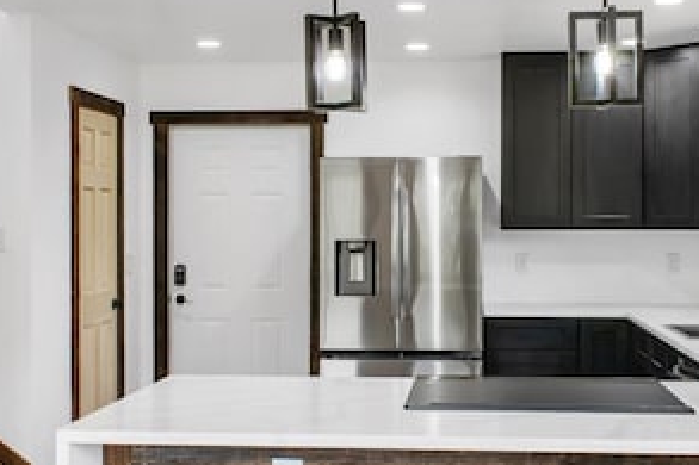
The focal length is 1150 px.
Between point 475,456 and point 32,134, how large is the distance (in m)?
3.34

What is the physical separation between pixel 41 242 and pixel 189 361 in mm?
1743

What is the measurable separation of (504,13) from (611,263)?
73.1 inches

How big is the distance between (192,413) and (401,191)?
3140 millimetres

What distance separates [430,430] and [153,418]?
0.66 metres

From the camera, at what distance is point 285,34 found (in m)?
5.81

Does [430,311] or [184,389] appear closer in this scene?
[184,389]

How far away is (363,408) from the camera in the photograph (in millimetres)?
2807

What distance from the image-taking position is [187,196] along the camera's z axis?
271 inches

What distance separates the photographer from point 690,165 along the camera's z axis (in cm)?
591

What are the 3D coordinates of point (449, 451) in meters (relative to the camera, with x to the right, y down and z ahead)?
(0.23, 0.50, 2.58)

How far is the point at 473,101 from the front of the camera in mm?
6574

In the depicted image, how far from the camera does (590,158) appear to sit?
240 inches

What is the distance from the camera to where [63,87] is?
5693 millimetres

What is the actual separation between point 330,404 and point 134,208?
408 cm

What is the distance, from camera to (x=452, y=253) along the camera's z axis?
18.8 ft

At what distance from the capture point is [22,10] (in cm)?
525

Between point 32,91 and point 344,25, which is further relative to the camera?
point 32,91

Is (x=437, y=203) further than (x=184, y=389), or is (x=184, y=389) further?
(x=437, y=203)

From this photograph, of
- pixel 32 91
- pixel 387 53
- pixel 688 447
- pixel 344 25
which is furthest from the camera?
pixel 387 53

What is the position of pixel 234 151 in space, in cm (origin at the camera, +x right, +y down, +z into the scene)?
(-68, -48, 685)

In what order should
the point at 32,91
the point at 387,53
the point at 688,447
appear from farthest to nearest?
the point at 387,53 → the point at 32,91 → the point at 688,447

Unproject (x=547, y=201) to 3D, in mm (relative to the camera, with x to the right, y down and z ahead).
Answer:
(1057, -164, 6160)
